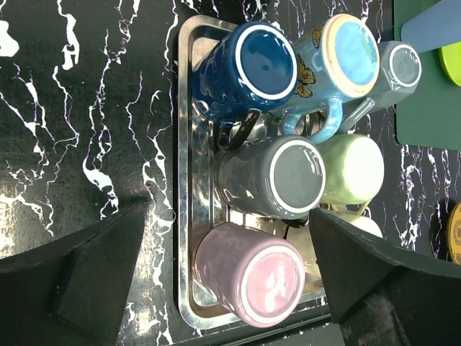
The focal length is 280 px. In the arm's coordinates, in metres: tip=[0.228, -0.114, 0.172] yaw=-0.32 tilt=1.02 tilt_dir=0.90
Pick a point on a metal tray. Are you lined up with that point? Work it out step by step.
Metal tray: at (202, 210)
Spot straight below the gripper: (152, 201)
Gap right in the picture ≈ 0.056 m
Gap up in the picture ≈ -0.011 m
Picture right, in the arm's axes = (cos(yaw), sin(yaw)) = (cos(-0.32), sin(-0.32)) = (0.949, -0.315)
Picture up, in the arm's axes = (-sin(yaw), cos(yaw)) = (0.315, 0.949)
Move = gap right × picture right + gap up × picture up = 0.056 × (0.949, -0.315) + (-0.011) × (0.315, 0.949) = (0.050, -0.028) m
Target = tip + move = (0.228, -0.114) + (0.050, -0.028) = (0.278, -0.142) m
Length of the move = √(0.050² + (-0.028)²) = 0.057 m
Lined up (within 0.02 m)? 0.057 ≥ 0.02, so no
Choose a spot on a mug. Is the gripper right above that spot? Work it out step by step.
Mug: at (336, 55)
Spot straight below the gripper: (152, 201)
Gap right in the picture ≈ 0.139 m
Gap up in the picture ≈ 0.141 m
Picture right, in the arm's axes = (cos(yaw), sin(yaw)) = (cos(-0.32), sin(-0.32)) = (0.949, -0.315)
Picture up, in the arm's axes = (-sin(yaw), cos(yaw)) = (0.315, 0.949)
Move = gap right × picture right + gap up × picture up = 0.139 × (0.949, -0.315) + 0.141 × (0.315, 0.949) = (0.176, 0.090) m
Target = tip + move = (0.228, -0.114) + (0.176, 0.090) = (0.404, -0.024) m
Length of the move = √(0.176² + 0.090²) = 0.198 m
Lined up (within 0.02 m)? 0.198 ≥ 0.02, so no
